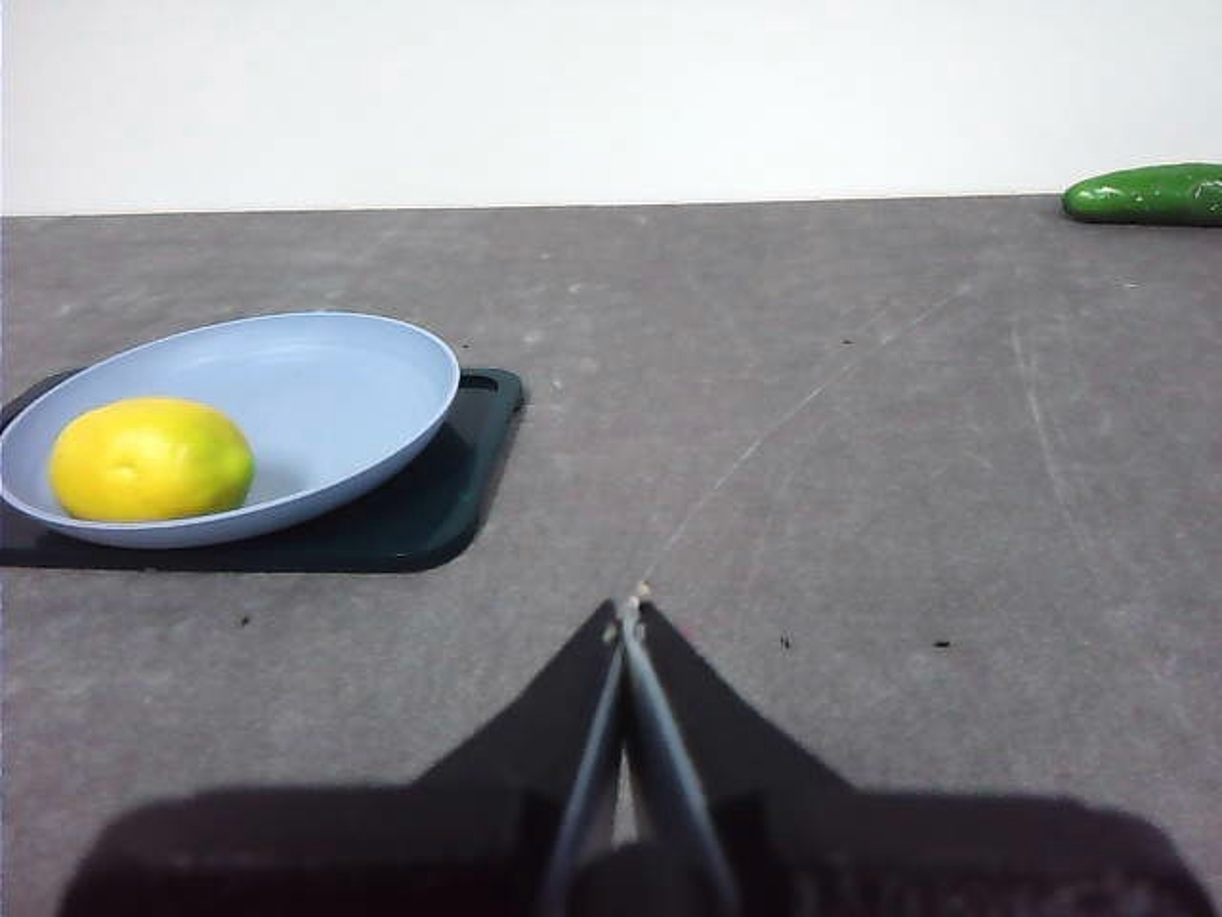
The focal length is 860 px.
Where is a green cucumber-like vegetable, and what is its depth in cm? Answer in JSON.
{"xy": [1152, 191], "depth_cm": 64.2}
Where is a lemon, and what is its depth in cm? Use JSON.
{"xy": [151, 459], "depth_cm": 31.8}
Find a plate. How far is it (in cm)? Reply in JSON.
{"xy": [344, 394], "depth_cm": 44.4}
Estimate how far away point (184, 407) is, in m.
0.34
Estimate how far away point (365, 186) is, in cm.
77.2
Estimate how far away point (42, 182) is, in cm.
78.4
